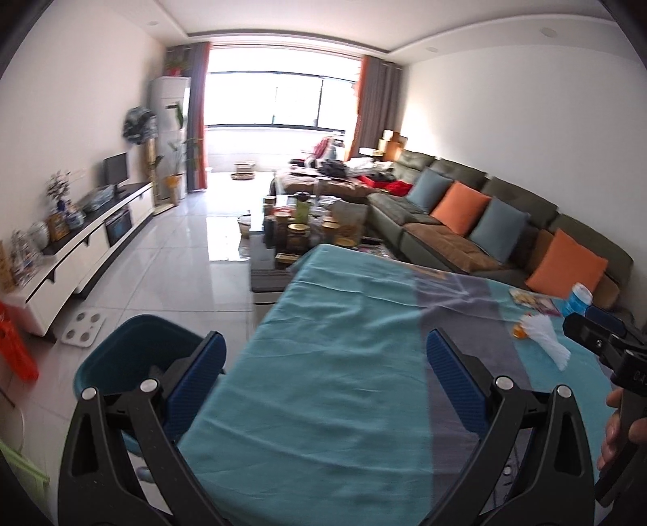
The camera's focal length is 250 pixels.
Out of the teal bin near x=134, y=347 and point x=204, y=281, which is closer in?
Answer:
Weighing the teal bin near x=134, y=347 against point x=204, y=281 for camera distance, the nearer is the teal bin near x=134, y=347.
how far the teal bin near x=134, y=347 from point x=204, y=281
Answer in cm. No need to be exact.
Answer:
A straight line from the teal bin near x=134, y=347 to point x=204, y=281 would be 131 cm long.
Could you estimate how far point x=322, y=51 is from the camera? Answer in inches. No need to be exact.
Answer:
From where the picture was taken, point x=322, y=51 is about 111 in away.
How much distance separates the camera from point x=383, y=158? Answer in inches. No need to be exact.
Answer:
From the viewpoint of this photo, point x=383, y=158 is 134 in away.
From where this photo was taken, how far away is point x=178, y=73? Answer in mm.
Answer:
The estimated depth of point x=178, y=73 from the camera is 2142 mm.
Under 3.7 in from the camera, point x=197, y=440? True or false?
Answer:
false
